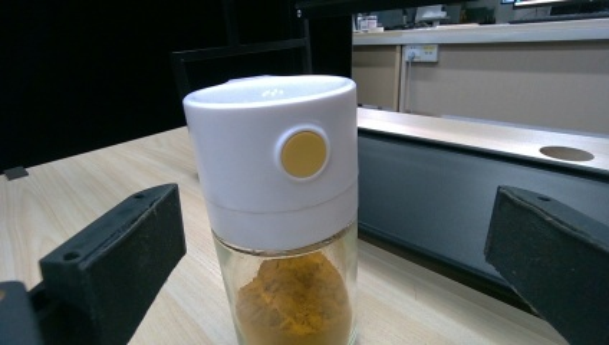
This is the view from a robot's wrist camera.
Prompt: Which sits further from the lens, the spot at pixel column 471, row 140 or the spot at pixel column 566, row 235?
[A] the spot at pixel column 566, row 235 [B] the spot at pixel column 471, row 140
Response: B

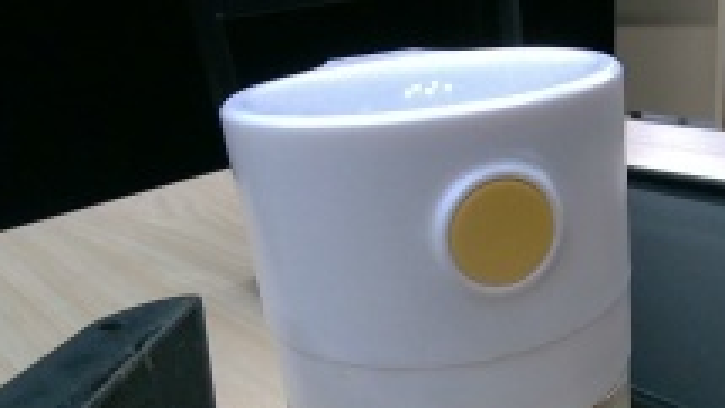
Prompt: Which sits further from the lens, the spot at pixel column 510, row 45 or the spot at pixel column 396, row 143?
[A] the spot at pixel column 510, row 45 [B] the spot at pixel column 396, row 143
Response: A

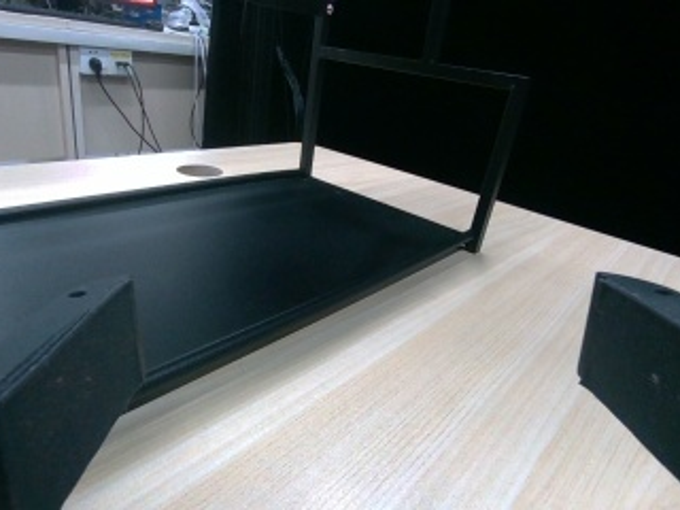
Prompt: Which sits further from the lens, the spot at pixel column 126, row 115 or the spot at pixel column 304, row 409?
[A] the spot at pixel column 304, row 409 [B] the spot at pixel column 126, row 115
Response: B

